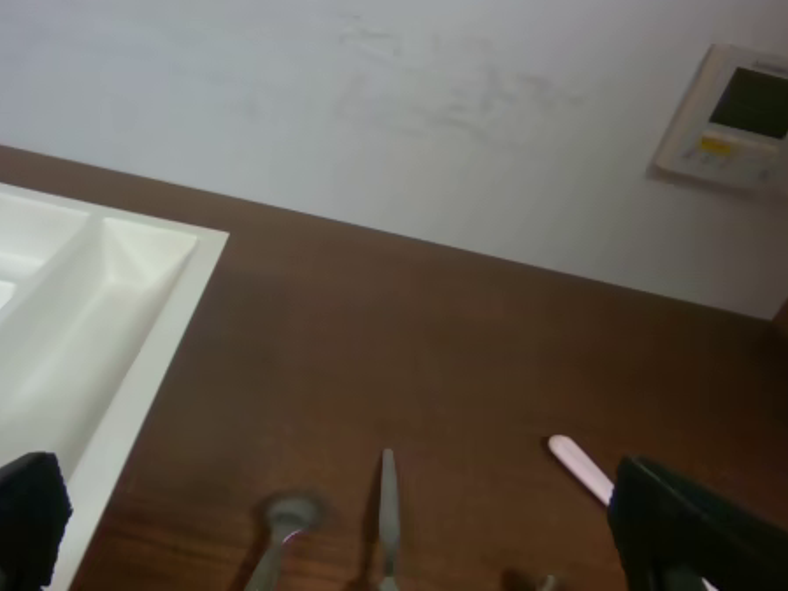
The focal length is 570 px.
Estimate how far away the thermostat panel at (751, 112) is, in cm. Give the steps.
True span ≈ 13.0 cm
Endpoints: (734, 187), (765, 55)
Span in the image = √((765 - 734)² + (187 - 55)²) = 136 px
Distance from the camera = focal length × true span / span in the image = 570 × 13.0 / 136 = 54.5 cm
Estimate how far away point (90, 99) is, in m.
0.590
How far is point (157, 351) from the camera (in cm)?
30.0
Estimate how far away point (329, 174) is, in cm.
61.9
